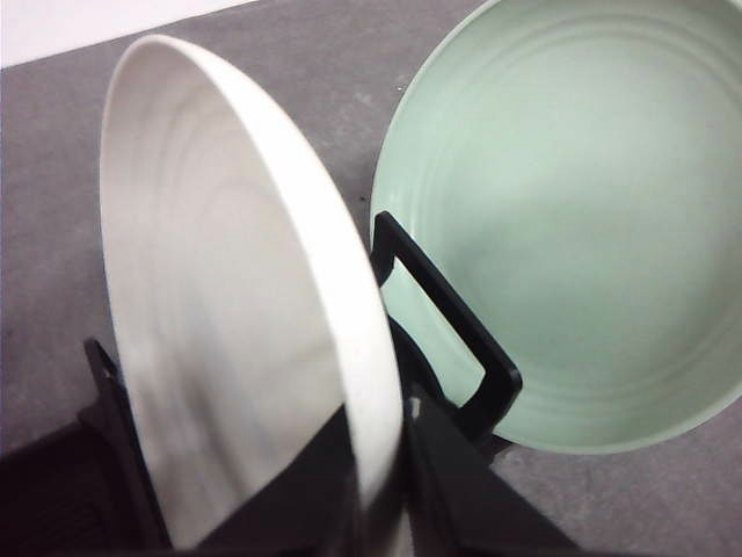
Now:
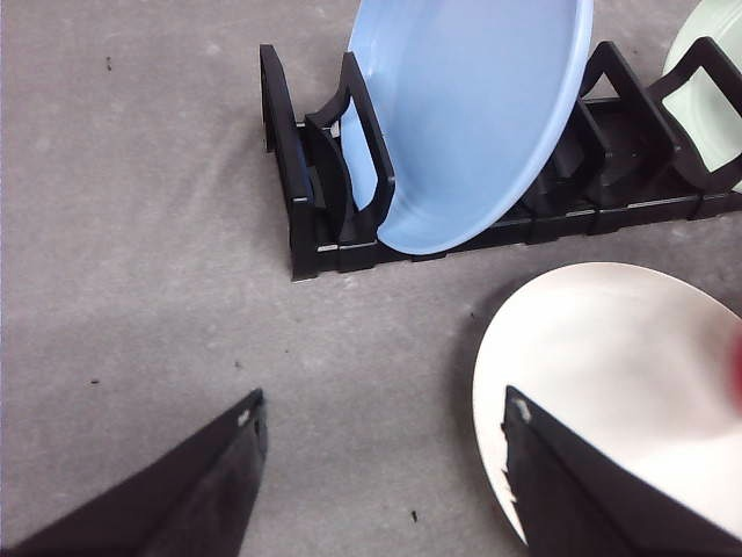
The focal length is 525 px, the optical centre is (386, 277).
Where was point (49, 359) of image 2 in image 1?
out of view
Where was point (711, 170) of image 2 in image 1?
[462, 401]
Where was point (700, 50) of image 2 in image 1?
[384, 236]
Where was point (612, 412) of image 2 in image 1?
out of view
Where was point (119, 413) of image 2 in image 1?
out of view
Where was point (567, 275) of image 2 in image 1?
out of view
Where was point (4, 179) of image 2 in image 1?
out of view
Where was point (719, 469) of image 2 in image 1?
out of view
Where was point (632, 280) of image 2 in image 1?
out of view
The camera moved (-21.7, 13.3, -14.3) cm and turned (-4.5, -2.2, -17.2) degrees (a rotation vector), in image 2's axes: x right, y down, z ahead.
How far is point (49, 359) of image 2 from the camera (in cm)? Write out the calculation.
Same point in image 1: out of view, so can't triangulate
Estimated depth ≈ 28.5 cm
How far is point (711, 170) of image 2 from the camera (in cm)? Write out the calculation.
Same point in image 1: (462, 401)
Lens distortion: small
With the camera's turn undone = (462, 401) rotated by (4.5, 2.2, 17.2) degrees = (447, 379)
Parallax in x = 447 - 711 = -264 px
Pixels from centre = 447 - 386 = 61 px
Depth = (focal length × move right - pixels from centre × move ahead) / parallax = (525 × (-21.7) - 61 × (-14.3)) / (-264) = (-11392.5 - (-872.3)) / (-264) = -10520.2 / (-264) = 39.8 cm
